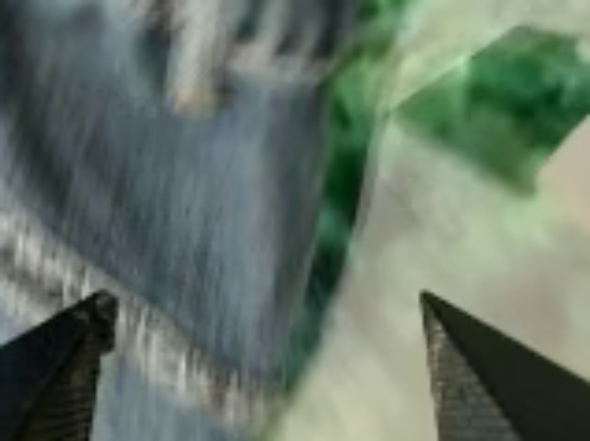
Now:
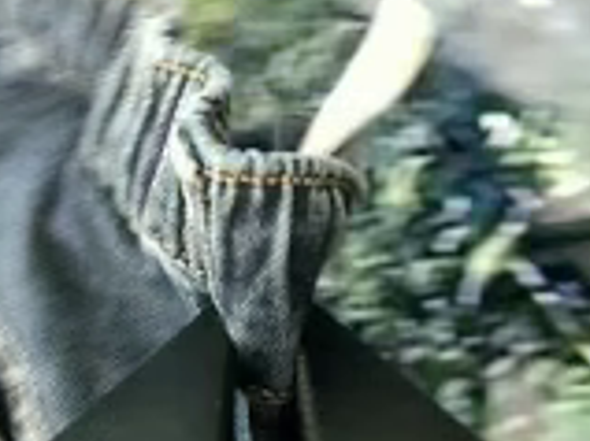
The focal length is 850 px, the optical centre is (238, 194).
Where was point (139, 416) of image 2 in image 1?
on the gripper
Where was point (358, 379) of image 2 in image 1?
on the gripper
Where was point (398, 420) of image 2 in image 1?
on the gripper
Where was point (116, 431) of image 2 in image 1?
on the gripper
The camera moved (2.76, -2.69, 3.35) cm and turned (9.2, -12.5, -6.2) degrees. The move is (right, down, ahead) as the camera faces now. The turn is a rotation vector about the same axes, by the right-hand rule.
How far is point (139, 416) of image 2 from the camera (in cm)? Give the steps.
In image 1: it moves with the camera, so can't triangulate
Estimated depth ≈ 11.1 cm
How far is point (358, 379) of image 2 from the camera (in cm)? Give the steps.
In image 1: it moves with the camera, so can't triangulate
Estimated depth ≈ 11.9 cm
